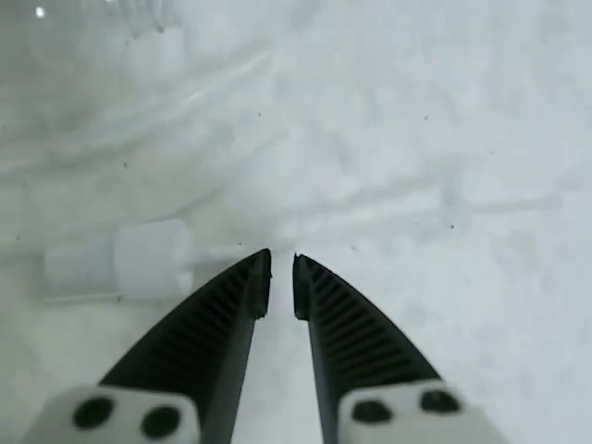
For this photo, is point (48, 101) or point (331, 311) closer to the camera?
[A] point (331, 311) [B] point (48, 101)
-> [A] point (331, 311)
quick q: point (311, 234) under 0.071 metres from the cam?
[A] No [B] Yes
-> [A] No
What's the distance from my viewpoint to point (15, 294)?
[A] 0.277 metres [B] 0.148 metres [C] 0.520 metres
-> [B] 0.148 metres
Could you estimate how far point (115, 138) is from the camera?
[A] 0.255 metres [B] 0.143 metres
-> [B] 0.143 metres
